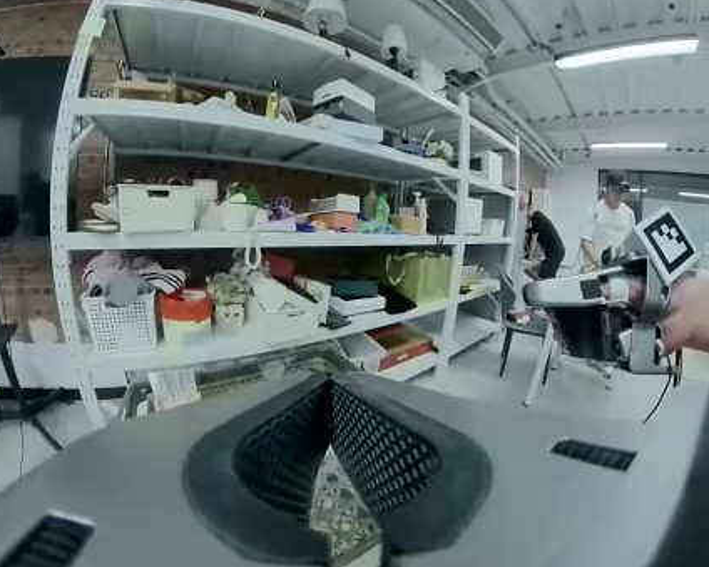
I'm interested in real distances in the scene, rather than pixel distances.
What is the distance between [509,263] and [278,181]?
7.042 feet

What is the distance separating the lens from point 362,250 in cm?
176.8

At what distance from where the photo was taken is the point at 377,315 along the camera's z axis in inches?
51.48

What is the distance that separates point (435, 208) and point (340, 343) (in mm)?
1195

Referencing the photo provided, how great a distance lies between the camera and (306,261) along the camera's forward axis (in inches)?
63.79

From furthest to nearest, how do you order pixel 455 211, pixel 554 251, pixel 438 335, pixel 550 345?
pixel 554 251 > pixel 438 335 > pixel 455 211 > pixel 550 345

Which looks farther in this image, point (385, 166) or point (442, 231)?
point (442, 231)

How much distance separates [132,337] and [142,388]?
281 mm

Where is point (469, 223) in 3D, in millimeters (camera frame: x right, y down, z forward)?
(810, -405, 1675)

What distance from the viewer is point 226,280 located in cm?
98.4

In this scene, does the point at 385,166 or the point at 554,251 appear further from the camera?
the point at 554,251

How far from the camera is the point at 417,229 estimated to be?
1.324m

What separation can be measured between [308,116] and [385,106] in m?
0.496

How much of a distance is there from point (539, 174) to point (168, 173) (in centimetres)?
599.5

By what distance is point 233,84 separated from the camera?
40.16 inches

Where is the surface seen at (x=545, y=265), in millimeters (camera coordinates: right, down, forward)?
(2539, -174, 2969)

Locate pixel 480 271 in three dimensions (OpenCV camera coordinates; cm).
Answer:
(100.0, -7.5, 191.8)

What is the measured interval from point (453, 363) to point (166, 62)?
2.675 metres

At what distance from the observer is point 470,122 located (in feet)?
4.726

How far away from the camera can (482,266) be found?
2441 millimetres

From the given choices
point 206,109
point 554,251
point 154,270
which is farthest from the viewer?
point 554,251

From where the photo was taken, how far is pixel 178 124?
25.49 inches

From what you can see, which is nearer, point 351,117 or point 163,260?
point 351,117
